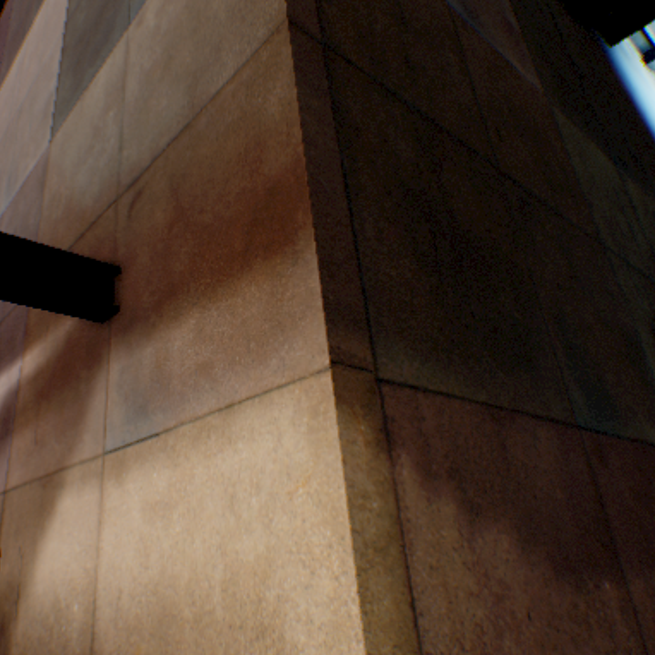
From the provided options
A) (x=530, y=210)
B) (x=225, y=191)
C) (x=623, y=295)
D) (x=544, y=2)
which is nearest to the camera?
(x=225, y=191)

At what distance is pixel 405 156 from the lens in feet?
8.44

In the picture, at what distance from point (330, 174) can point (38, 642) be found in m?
2.67

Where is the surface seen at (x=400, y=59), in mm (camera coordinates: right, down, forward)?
(367, -1441, 2968)

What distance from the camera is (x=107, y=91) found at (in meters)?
3.72

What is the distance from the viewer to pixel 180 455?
2.11 m

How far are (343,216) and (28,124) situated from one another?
16.7 ft

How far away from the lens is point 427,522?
1.76m

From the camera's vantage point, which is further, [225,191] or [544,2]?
[544,2]

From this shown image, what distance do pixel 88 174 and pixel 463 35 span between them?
284 centimetres

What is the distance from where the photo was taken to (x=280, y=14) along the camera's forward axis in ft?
7.45

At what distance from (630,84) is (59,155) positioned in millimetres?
9562

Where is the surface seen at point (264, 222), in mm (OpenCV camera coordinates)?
(-248, -401, 2040)

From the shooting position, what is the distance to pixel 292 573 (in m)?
1.60

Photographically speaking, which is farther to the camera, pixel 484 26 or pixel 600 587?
pixel 484 26

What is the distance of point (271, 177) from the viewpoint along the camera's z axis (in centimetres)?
207

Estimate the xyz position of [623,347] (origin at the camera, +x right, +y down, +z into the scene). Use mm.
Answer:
(1858, 112, 3919)

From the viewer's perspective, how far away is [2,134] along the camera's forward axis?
21.1 ft

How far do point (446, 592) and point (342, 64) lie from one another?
6.88 feet

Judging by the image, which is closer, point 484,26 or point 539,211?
point 539,211

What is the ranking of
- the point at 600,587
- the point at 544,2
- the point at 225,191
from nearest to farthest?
1. the point at 225,191
2. the point at 600,587
3. the point at 544,2

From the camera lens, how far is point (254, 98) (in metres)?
2.28

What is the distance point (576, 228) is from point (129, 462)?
11.3ft
